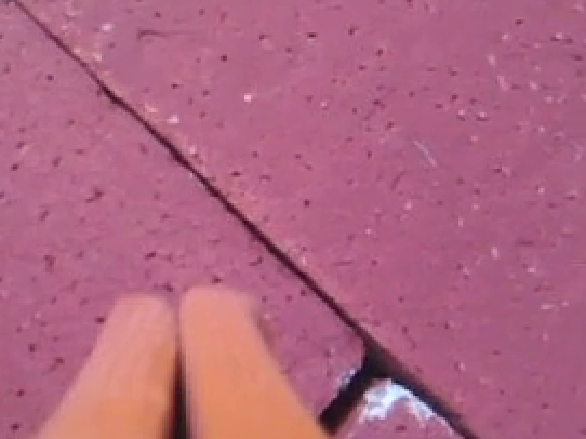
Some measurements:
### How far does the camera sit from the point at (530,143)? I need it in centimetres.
23.5 centimetres

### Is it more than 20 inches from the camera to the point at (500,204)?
No

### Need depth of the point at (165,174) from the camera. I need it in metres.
0.215 metres

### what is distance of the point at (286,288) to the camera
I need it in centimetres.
21.8 centimetres

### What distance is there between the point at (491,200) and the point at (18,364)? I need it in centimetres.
10.3 centimetres

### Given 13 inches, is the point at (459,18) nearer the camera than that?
Yes

